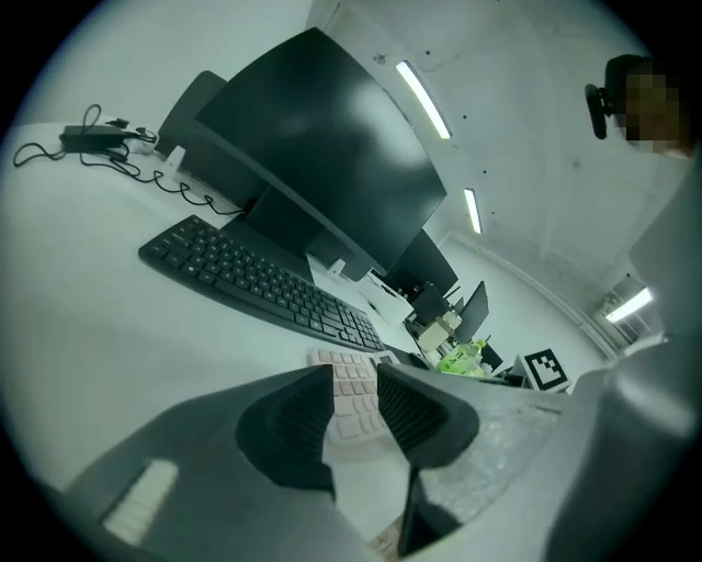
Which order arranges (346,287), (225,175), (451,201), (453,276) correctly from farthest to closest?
(451,201)
(453,276)
(346,287)
(225,175)

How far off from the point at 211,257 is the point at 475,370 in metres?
0.727

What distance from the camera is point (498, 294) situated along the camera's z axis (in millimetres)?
2537

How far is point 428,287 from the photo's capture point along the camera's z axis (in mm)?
840

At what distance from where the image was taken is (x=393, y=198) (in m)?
0.354

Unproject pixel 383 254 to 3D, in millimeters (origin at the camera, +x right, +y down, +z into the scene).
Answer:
(81, -70, 416)

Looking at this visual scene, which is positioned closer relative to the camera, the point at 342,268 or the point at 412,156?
the point at 412,156

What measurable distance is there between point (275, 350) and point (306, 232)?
0.304 meters

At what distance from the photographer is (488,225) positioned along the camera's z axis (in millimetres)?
2658

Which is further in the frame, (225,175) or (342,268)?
(342,268)

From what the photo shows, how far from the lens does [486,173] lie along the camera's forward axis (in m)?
1.900

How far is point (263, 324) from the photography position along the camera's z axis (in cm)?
17.6

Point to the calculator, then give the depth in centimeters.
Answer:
(354, 396), 16.4 centimeters

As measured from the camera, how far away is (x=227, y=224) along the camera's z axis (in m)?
0.260

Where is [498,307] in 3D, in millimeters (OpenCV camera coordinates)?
(2703, 486, 2451)

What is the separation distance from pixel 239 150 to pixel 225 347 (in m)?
0.291

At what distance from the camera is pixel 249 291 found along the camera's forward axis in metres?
0.180

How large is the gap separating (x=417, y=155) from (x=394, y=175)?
88 millimetres
